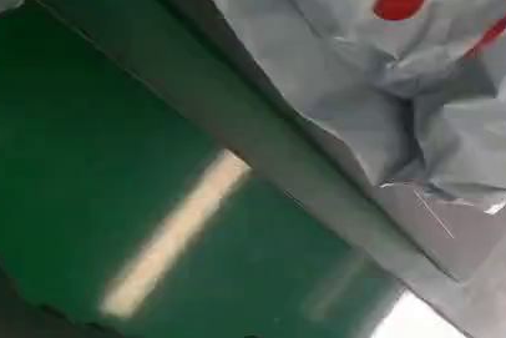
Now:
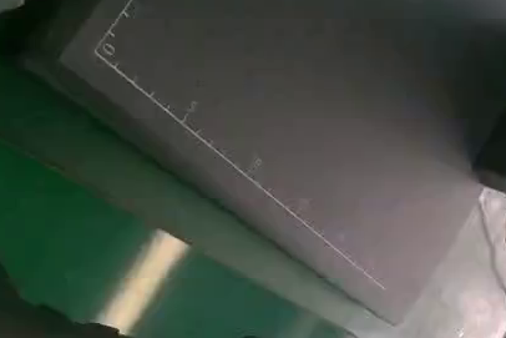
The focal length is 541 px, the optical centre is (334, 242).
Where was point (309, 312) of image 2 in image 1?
[366, 255]
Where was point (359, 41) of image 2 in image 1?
out of view
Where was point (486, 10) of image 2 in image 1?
out of view
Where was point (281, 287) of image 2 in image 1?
[338, 221]
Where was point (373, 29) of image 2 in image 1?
out of view
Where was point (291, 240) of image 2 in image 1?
[360, 163]
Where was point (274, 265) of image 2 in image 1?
[335, 194]
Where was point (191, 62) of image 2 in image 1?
out of view
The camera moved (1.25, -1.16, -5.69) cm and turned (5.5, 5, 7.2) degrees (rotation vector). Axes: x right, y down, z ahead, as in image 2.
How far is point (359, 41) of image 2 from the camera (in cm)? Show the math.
In image 1: out of view, so can't triangulate
Depth ≈ 30.7 cm
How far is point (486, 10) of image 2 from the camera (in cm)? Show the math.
In image 1: out of view, so can't triangulate
Depth ≈ 39.0 cm
